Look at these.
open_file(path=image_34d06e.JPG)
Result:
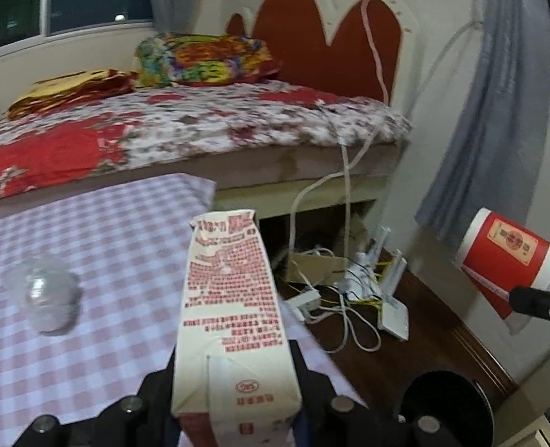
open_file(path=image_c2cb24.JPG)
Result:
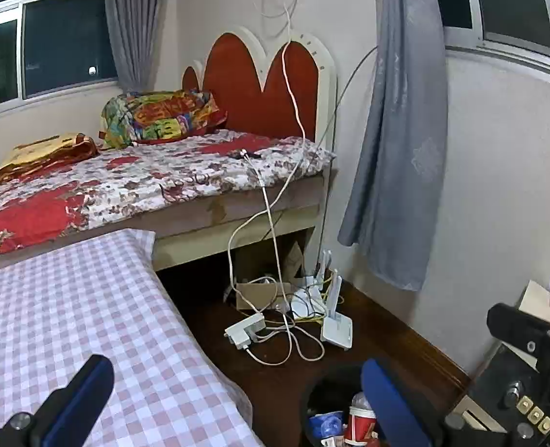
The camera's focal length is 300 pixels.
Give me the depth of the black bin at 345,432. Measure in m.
0.505 m.
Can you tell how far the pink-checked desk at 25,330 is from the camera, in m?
0.315 m.
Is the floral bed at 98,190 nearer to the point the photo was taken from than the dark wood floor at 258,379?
Yep.
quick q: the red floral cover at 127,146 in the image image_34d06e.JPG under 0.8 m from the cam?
Yep.
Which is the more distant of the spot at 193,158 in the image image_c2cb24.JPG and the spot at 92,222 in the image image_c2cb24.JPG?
The spot at 193,158 in the image image_c2cb24.JPG.
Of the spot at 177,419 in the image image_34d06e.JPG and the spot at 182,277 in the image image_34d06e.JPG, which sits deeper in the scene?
The spot at 182,277 in the image image_34d06e.JPG.
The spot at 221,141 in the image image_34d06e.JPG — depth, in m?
0.561 m.
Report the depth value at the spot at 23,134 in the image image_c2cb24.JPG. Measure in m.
1.459 m.
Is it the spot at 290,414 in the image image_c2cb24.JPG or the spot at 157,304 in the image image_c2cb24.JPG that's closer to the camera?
The spot at 157,304 in the image image_c2cb24.JPG.
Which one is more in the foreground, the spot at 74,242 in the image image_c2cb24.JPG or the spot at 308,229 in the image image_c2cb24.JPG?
The spot at 74,242 in the image image_c2cb24.JPG.
